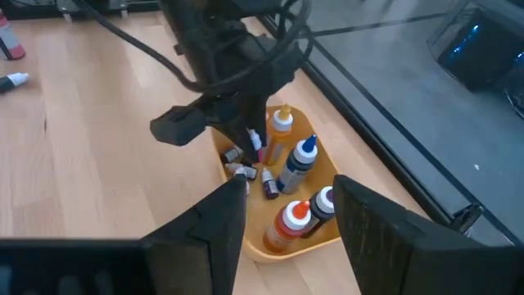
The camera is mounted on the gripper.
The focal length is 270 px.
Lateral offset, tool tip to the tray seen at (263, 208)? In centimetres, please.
0.8 cm left
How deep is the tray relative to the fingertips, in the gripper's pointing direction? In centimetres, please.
22.6 cm
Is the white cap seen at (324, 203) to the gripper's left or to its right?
right
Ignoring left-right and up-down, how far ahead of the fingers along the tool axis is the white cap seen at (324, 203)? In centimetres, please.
15.6 cm
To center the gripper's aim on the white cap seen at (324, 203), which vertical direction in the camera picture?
down
